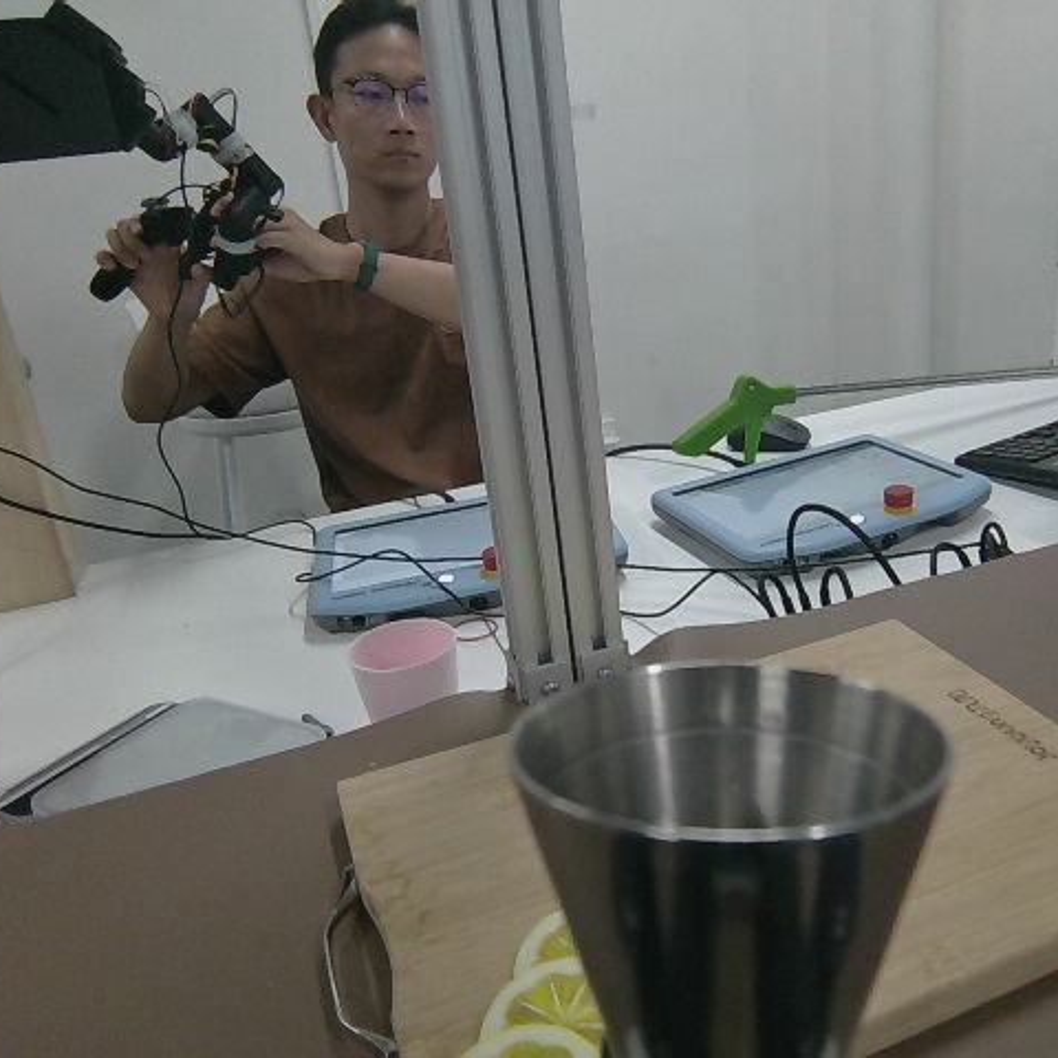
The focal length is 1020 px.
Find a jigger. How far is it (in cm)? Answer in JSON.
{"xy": [713, 893], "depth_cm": 15.7}
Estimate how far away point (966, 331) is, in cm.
250.7
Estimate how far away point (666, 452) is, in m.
1.317
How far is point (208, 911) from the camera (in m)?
0.451
